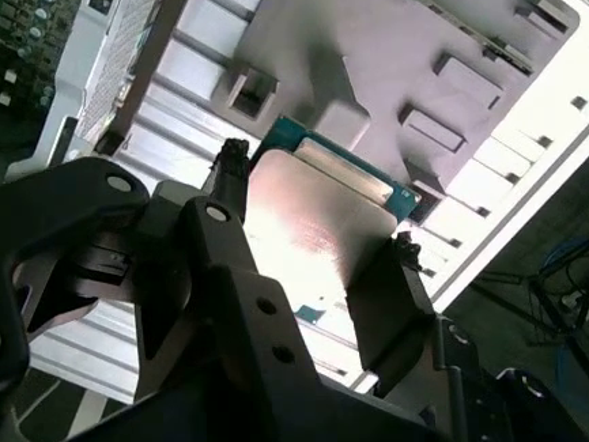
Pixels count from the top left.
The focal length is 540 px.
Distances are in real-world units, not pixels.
straight-line distance point x=86, y=323 to point x=380, y=233 = 506 millimetres.
point x=147, y=441 z distance from camera = 63 millimetres.
estimated depth of point x=484, y=384 = 99 millimetres.
true distance point x=502, y=101 to point x=430, y=135 = 63 millimetres.
which farther point x=502, y=101 or point x=380, y=233 = Point x=502, y=101.
